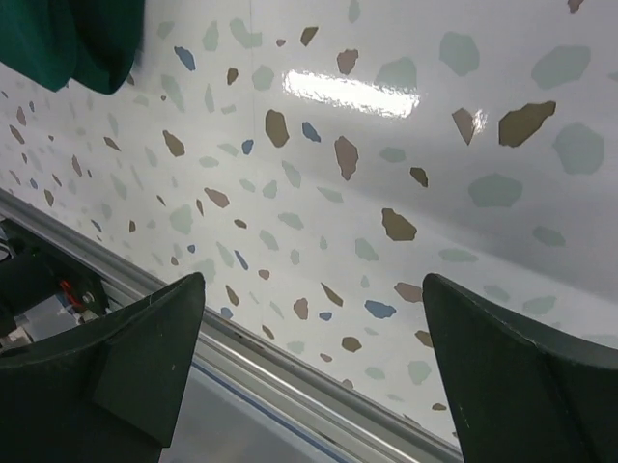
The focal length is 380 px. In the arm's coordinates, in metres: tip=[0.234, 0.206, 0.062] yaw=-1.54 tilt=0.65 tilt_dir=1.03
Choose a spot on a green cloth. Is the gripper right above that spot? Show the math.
Green cloth: at (54, 40)
Spot straight below the gripper: (373, 225)
Gap right in the image: about -0.172 m
Gap up in the image: about 0.079 m
Image right, in the arm's axes = (cos(yaw), sin(yaw)) = (cos(-1.54), sin(-1.54)) = (0.031, -1.000)
Image up, in the arm's axes = (-sin(yaw), cos(yaw)) = (1.000, 0.031)
Move = gap right * image right + gap up * image up = -0.172 * (0.031, -1.000) + 0.079 * (1.000, 0.031) = (0.074, 0.174) m
Goal = tip + move = (0.234, 0.206) + (0.074, 0.174) = (0.308, 0.380) m
Distance to move = sqrt(0.074^2 + 0.174^2) = 0.189 m
Lined up (within 0.02 m)? 0.189 >= 0.02, so no
